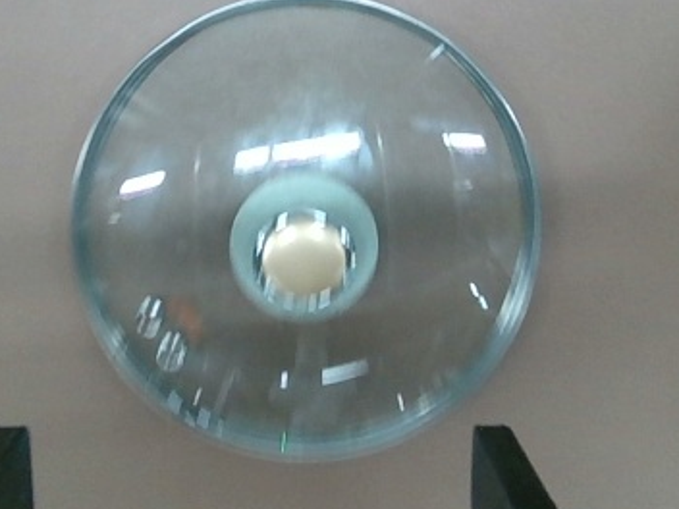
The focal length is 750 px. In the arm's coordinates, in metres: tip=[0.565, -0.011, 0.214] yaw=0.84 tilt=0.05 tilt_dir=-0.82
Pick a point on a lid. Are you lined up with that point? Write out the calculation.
Lid: pixel (305, 249)
Spot straight below the gripper: (279, 248)
Offset right in the image ~ 0.011 m
Offset up in the image ~ -0.001 m
Image right, in the arm's axes = (cos(yaw), sin(yaw)) = (cos(0.84), sin(0.84)) = (0.667, 0.745)
Image up, in the arm's axes = (-sin(yaw), cos(yaw)) = (-0.745, 0.667)
Move = offset right * image right + offset up * image up = 0.011 * (0.667, 0.745) + (-0.001) * (-0.745, 0.667) = (0.008, 0.008) m
New position = tip + move = (0.565, -0.011) + (0.008, 0.008) = (0.573, -0.003) m
Length of the move = sqrt(0.008**2 + 0.008**2) = 0.011 m
Lined up (within 0.02 m)? 0.011 < 0.02, so yes
